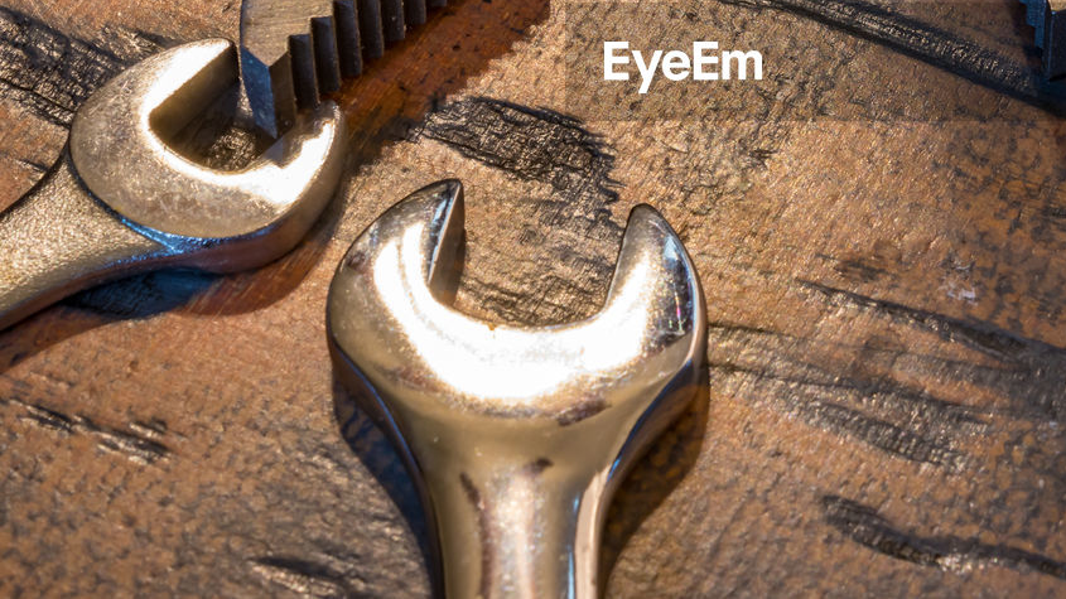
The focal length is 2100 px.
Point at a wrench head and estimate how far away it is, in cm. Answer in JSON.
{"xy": [514, 385], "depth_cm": 16.2}
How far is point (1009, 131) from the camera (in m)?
0.18
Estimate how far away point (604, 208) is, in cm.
17.6
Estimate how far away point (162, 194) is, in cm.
16.9
